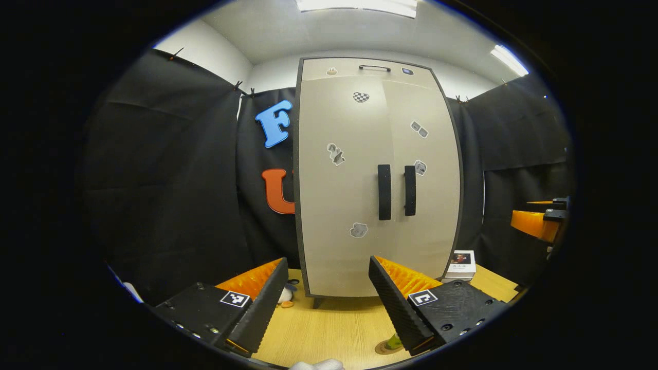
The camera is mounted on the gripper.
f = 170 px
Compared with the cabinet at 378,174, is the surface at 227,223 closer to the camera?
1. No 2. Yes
1.
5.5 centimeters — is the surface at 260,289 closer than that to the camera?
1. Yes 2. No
2.
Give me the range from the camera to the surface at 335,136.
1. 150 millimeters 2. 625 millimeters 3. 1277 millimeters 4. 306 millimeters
4.
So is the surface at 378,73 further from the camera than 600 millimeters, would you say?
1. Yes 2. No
2.
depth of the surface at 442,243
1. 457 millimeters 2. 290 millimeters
2.
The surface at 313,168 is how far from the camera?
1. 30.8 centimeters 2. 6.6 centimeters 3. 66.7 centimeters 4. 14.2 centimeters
1.
